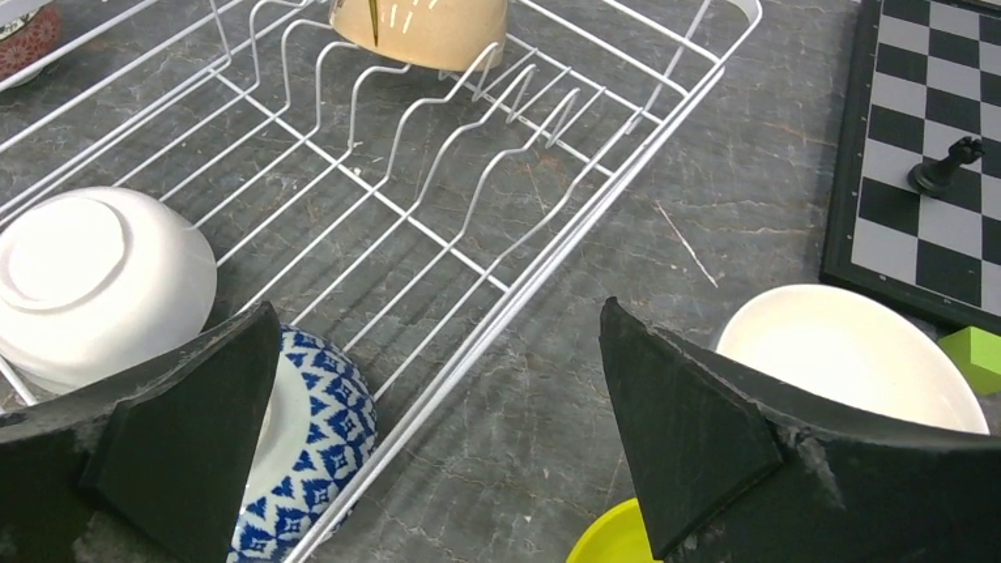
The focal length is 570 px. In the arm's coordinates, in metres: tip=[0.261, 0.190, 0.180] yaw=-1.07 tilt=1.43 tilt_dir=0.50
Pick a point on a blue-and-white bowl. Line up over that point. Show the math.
Blue-and-white bowl: pixel (318, 438)
Spot straight below the gripper: (435, 452)
Offset right in the image ~ -0.048 m
Offset up in the image ~ -0.009 m (measured in the arm's xy plane; from this camera angle, the point appears above the landing spot)
Image right, in the arm's axes = (cos(yaw), sin(yaw)) = (cos(-1.07), sin(-1.07)) = (0.480, -0.877)
Image up, in the arm's axes = (-sin(yaw), cos(yaw)) = (0.877, 0.480)
Move = offset right * image right + offset up * image up = -0.048 * (0.480, -0.877) + (-0.009) * (0.877, 0.480) = (-0.031, 0.038) m
New position = tip + move = (0.261, 0.190) + (-0.031, 0.038) = (0.230, 0.228) m
Length of the move = sqrt((-0.031)**2 + 0.038**2) = 0.049 m
Lined up before moving (within 0.02 m)? 0.049 >= 0.02, so no
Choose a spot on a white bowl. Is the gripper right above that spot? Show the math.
White bowl: pixel (98, 265)
Spot straight below the gripper: (435, 452)
Offset right in the image ~ -0.156 m
Offset up in the image ~ 0.064 m
Image right, in the arm's axes = (cos(yaw), sin(yaw)) = (cos(-1.07), sin(-1.07)) = (0.480, -0.877)
Image up, in the arm's axes = (-sin(yaw), cos(yaw)) = (0.877, 0.480)
Move = offset right * image right + offset up * image up = -0.156 * (0.480, -0.877) + 0.064 * (0.877, 0.480) = (-0.019, 0.168) m
New position = tip + move = (0.261, 0.190) + (-0.019, 0.168) = (0.242, 0.358) m
Length of the move = sqrt((-0.019)**2 + 0.168**2) = 0.169 m
Lined up (within 0.02 m)? 0.169 >= 0.02, so no
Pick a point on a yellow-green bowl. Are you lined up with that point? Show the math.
Yellow-green bowl: pixel (610, 533)
Spot straight below the gripper: (435, 452)
Offset right in the image ~ 0.076 m
Offset up in the image ~ -0.042 m
Image right, in the arm's axes = (cos(yaw), sin(yaw)) = (cos(-1.07), sin(-1.07)) = (0.480, -0.877)
Image up, in the arm's axes = (-sin(yaw), cos(yaw)) = (0.877, 0.480)
Move = offset right * image right + offset up * image up = 0.076 * (0.480, -0.877) + (-0.042) * (0.877, 0.480) = (0.000, -0.087) m
New position = tip + move = (0.261, 0.190) + (0.000, -0.087) = (0.261, 0.103) m
Length of the move = sqrt(0.000**2 + (-0.087)**2) = 0.087 m
Lined up (within 0.02 m)? 0.087 >= 0.02, so no
